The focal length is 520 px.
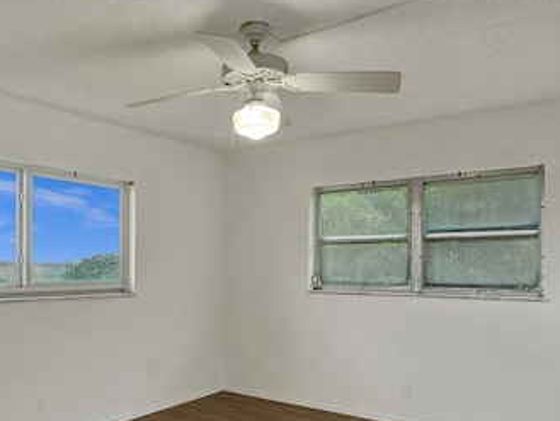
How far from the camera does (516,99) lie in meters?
3.97

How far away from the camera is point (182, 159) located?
498 centimetres

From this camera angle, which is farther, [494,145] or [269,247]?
[269,247]

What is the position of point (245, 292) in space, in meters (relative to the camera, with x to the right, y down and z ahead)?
(-0.36, 0.85, 5.27)

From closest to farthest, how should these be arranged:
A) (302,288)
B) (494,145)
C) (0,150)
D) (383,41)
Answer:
(383,41) < (0,150) < (494,145) < (302,288)

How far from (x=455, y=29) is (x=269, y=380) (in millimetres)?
3568

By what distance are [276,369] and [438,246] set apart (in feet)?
6.29

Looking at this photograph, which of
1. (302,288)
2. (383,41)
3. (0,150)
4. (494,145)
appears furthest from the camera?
(302,288)

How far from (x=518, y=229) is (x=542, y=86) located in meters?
1.04

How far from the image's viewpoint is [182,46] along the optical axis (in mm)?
2792

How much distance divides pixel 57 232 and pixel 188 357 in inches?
72.1

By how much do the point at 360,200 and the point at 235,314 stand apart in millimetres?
1723

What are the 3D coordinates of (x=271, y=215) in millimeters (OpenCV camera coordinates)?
(-104, 62, 5192)

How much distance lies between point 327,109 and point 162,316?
2.31 metres

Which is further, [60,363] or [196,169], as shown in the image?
[196,169]

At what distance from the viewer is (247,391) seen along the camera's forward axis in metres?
5.16

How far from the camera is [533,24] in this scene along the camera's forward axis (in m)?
2.77

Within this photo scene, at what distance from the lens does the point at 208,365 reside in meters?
5.15

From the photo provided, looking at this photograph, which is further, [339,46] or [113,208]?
[113,208]

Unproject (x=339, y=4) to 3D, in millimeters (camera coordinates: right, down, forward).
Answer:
(247, -901, 2436)

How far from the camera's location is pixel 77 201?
407 cm

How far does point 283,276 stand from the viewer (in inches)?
199

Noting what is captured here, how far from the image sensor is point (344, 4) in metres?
2.44
